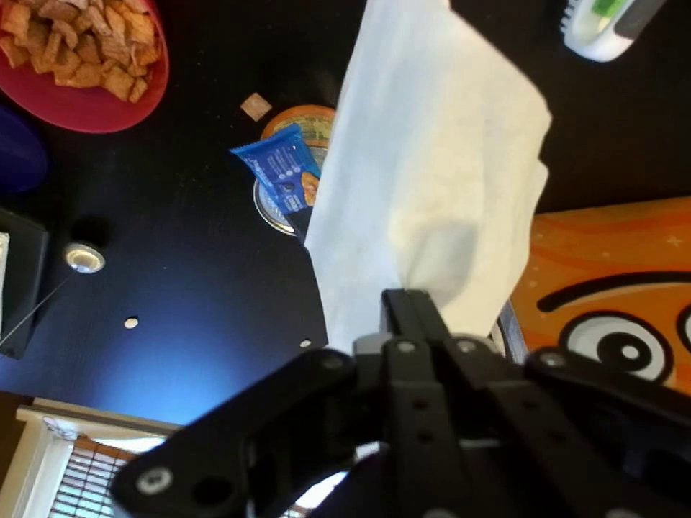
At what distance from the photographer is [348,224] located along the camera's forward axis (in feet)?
0.593

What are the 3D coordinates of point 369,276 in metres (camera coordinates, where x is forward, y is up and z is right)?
(0.176, -0.006, 0.008)

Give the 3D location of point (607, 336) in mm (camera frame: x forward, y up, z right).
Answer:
(417, -59, 200)

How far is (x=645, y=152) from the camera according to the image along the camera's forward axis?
47.6 cm

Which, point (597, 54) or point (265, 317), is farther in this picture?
point (265, 317)

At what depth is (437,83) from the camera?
0.155m

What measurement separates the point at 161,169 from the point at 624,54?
0.379 metres

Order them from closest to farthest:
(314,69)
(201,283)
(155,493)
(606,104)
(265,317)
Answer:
(155,493)
(314,69)
(606,104)
(201,283)
(265,317)

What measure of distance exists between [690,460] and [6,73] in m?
0.409

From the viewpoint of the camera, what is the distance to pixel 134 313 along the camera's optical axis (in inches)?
23.55

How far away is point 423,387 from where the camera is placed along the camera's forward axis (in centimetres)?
10.3

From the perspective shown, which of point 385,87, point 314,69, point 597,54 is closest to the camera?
point 385,87

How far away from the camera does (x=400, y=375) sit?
114 millimetres

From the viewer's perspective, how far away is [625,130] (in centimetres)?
45.7

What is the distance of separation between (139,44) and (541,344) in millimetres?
372

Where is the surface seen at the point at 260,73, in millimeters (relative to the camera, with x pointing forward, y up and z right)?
(397, 141, -64)

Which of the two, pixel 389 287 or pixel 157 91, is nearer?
pixel 389 287

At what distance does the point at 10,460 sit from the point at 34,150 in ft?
2.967

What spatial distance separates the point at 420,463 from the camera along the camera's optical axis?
0.266ft

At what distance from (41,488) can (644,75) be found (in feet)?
4.060

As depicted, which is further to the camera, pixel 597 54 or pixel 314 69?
pixel 314 69

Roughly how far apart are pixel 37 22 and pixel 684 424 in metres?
0.403

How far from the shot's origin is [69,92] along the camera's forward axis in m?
0.374
